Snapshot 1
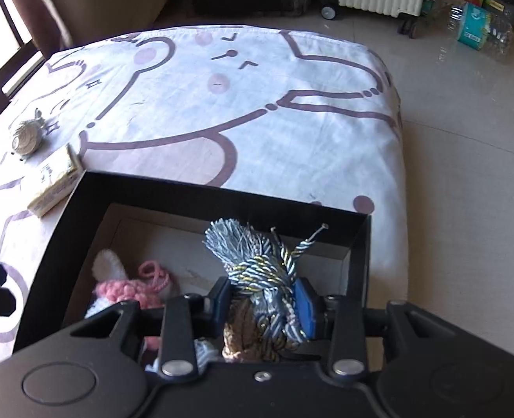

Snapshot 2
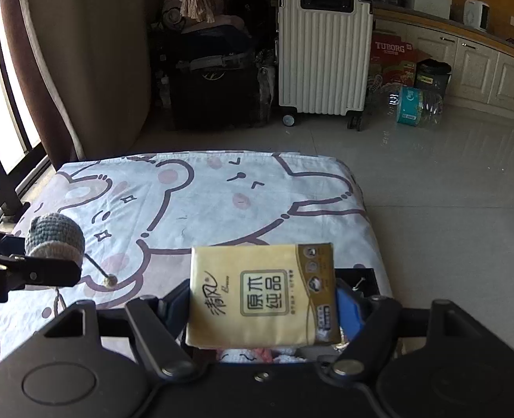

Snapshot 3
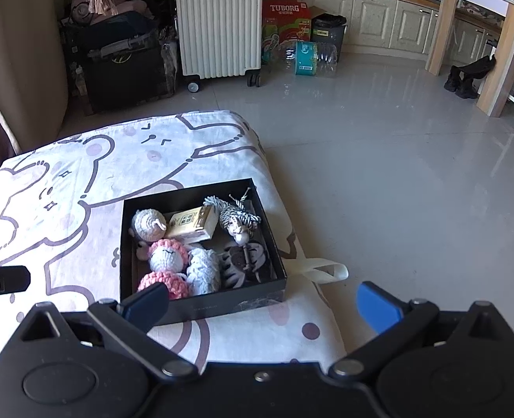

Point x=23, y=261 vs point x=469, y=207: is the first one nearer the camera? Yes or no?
Yes.

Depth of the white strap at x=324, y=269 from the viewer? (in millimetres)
411

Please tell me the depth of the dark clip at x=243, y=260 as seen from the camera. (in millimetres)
365

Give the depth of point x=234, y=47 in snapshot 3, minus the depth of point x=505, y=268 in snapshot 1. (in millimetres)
741

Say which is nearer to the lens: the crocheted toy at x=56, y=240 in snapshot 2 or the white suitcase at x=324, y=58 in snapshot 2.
crocheted toy

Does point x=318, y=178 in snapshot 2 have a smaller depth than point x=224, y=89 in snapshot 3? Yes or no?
Yes.

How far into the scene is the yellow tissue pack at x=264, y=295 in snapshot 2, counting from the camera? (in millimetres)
122

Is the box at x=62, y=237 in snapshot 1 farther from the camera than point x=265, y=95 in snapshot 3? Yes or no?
No.

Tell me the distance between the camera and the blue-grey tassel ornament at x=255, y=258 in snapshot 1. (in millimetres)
152

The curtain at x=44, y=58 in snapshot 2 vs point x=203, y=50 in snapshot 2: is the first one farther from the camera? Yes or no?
No.

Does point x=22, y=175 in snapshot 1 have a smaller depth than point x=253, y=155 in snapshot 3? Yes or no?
Yes.

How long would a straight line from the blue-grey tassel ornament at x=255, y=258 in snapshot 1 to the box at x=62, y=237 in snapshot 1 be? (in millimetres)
138

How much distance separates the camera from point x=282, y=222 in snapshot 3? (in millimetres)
491

